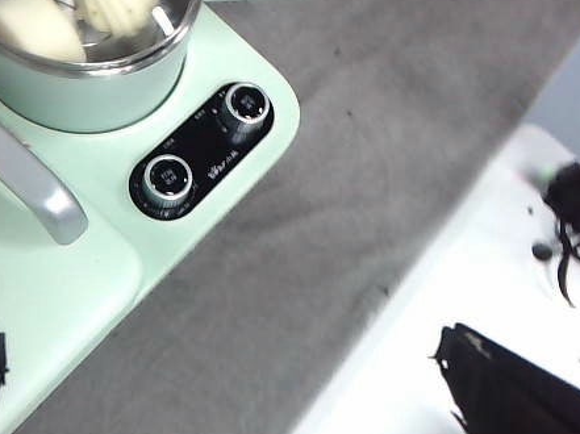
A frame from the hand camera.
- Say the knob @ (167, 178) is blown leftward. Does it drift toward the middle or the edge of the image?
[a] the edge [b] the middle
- a
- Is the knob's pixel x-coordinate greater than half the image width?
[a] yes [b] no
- b
